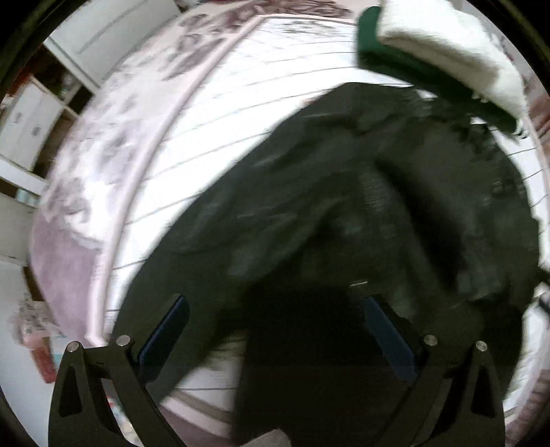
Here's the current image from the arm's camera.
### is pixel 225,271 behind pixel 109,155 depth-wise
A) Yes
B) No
B

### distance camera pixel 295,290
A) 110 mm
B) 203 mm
B

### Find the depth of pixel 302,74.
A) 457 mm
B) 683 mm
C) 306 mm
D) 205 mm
C

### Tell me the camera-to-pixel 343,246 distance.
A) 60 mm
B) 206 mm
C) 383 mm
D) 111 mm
B

